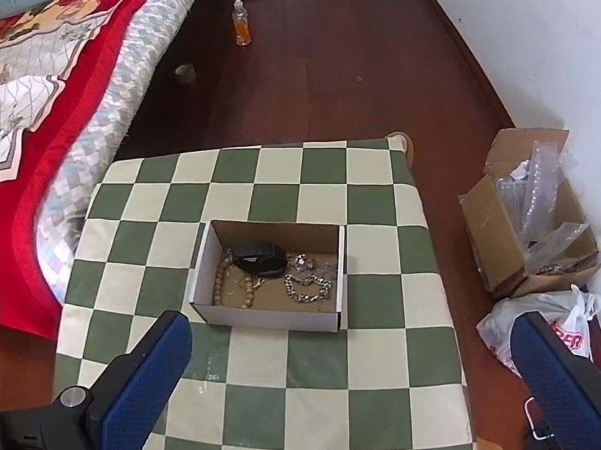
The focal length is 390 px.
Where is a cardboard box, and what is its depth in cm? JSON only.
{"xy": [296, 314], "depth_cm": 41.4}
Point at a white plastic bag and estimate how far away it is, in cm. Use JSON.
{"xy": [569, 310], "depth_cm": 72.4}
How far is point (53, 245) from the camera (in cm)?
50.2
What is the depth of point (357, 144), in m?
0.67
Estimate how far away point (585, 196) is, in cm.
90.1
